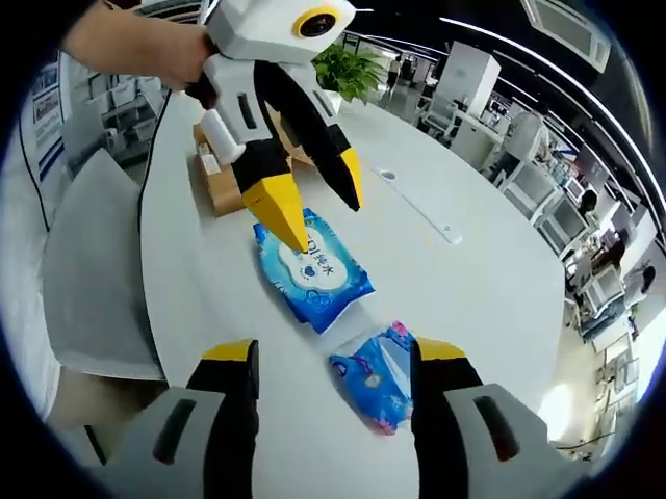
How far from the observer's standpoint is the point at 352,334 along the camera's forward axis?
0.918ft

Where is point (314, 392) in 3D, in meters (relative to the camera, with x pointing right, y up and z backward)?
(-0.024, -0.177, -0.221)

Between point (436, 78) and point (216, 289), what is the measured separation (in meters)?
6.28

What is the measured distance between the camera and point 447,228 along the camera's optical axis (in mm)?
474

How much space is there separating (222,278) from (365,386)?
242mm

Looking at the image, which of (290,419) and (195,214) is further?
(195,214)

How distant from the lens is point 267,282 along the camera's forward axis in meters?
0.30

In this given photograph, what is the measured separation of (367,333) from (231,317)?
18.7 centimetres

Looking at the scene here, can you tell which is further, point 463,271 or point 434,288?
point 463,271

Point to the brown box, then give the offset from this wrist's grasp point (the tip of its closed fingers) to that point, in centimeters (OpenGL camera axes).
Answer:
[220, 177], offset (-19.4, 16.5, -17.5)

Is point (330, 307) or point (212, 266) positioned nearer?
point (330, 307)

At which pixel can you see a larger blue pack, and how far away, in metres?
[312,273], 0.287 metres

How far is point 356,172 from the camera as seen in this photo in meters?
0.16

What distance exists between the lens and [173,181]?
40.0cm

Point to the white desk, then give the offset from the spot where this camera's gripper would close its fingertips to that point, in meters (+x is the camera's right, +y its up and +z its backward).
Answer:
[500,291], offset (0.357, -0.046, -0.253)

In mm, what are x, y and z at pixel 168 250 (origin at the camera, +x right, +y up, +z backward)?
(-284, -7, -294)

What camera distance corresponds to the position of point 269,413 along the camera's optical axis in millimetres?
193

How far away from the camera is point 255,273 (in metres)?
0.31

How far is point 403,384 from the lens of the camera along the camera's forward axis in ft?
0.63

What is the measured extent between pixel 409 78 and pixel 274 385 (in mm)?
6709
